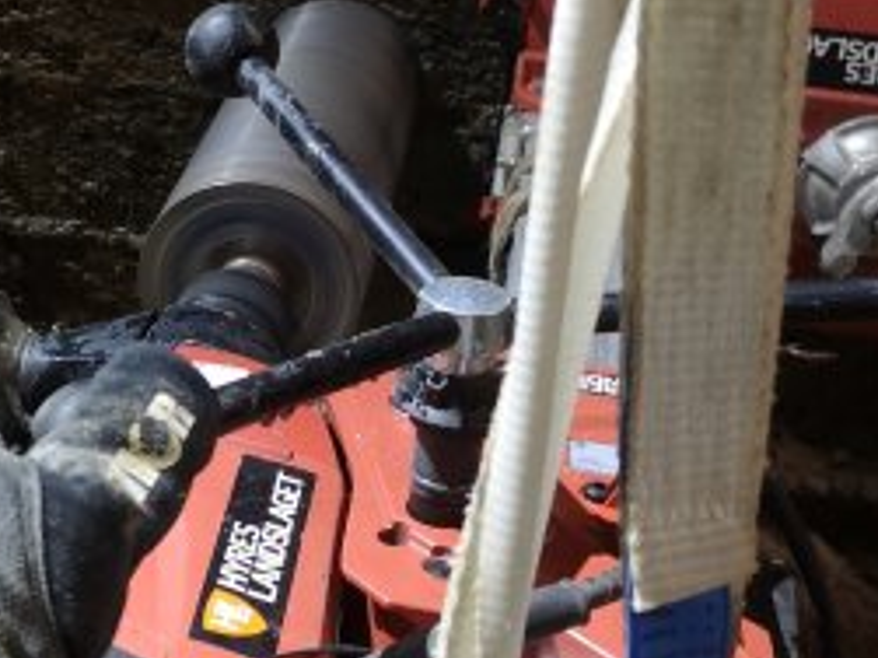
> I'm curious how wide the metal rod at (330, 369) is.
approximately 1.7 centimetres
